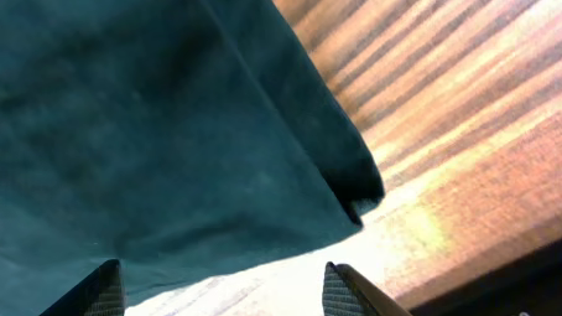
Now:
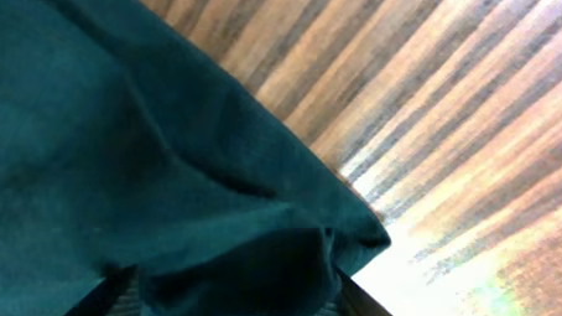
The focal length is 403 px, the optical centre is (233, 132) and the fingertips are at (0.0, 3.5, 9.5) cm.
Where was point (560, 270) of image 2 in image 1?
[485, 191]
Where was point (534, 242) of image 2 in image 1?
[470, 163]
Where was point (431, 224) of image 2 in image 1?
[394, 139]
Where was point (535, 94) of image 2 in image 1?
[493, 29]
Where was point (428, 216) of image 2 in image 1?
[394, 130]
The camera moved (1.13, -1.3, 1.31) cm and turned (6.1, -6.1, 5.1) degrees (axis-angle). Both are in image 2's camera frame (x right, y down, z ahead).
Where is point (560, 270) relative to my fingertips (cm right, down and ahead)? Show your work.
In image 1: (485, 191)
Lens distortion: small
Corrected for the turn = (485, 191) rotated by (-6.1, 6.1, -5.1) degrees = (562, 215)
Parallax in y = 215 − 270 = -55 px
Pixels from centre = 215 − 132 = 83 px
Depth = (focal length × move down − pixels from centre × move ahead) ÷ parallax = (403 × (-1.3) − 83 × 1.31) ÷ (-55) = (-523.9 − 108.73) ÷ (-55) = -632.63 ÷ (-55) = 11.5 cm
Right of the camera = (x − centre x) × depth ÷ focal length = (560 − 233) × 11.5 ÷ 403 = 9.3 cm
Down from the camera = (y − centre y) × depth ÷ focal length = (270 − 132) × 11.5 ÷ 403 = 3.9 cm
Offset = (right, down, depth) − fingertips = (9.3, 3.9, 11.5) − (0.0, 3.5, 9.5) = (9.3, 0.4, 2.0) cm
Would closing now pinch that exact spot? no
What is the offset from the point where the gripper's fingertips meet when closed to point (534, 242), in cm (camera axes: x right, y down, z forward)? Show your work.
In image 1: (470, 163)
Lens distortion: small
Corrected for the turn = (470, 163) rotated by (-6.1, 6.1, -5.1) degrees = (539, 185)
Parallax in y = 185 − 242 = -57 px
Pixels from centre = 185 − 132 = 53 px
Depth = (focal length × move down − pixels from centre × move ahead) ÷ parallax = (403 × (-1.3) − 53 × 1.31) ÷ (-57) = (-523.9 − 69.43) ÷ (-57) = -593.33 ÷ (-57) = 10.4 cm
Right of the camera = (x − centre x) × depth ÷ focal length = (534 − 233) × 10.4 ÷ 403 = 7.8 cm
Down from the camera = (y − centre y) × depth ÷ focal length = (242 − 132) × 10.4 ÷ 403 = 2.8 cm
Offset = (right, down, depth) − fingertips = (7.8, 2.8, 10.4) − (0.0, 3.5, 9.5) = (7.8, -0.7, 0.9) cm
Would closing now pinch that exact spot? no
